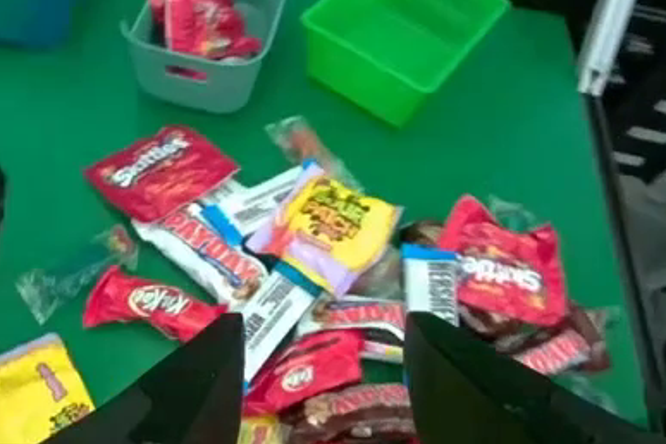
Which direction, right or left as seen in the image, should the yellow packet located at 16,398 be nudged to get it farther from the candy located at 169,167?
left

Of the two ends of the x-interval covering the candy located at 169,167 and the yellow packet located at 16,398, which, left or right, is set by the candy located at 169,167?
right

